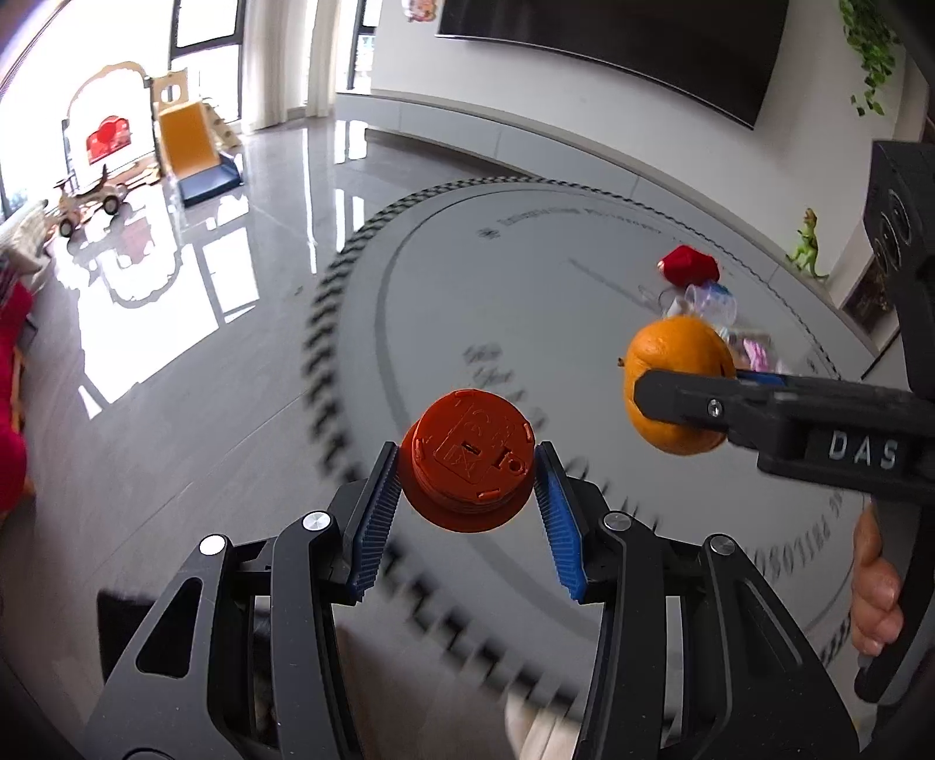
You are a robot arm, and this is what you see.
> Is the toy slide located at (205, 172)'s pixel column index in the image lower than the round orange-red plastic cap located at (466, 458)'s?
yes
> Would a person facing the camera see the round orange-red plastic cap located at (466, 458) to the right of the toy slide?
no
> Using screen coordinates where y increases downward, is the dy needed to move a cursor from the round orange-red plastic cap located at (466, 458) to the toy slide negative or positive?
negative
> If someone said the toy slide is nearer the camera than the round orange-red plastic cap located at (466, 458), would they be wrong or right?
wrong
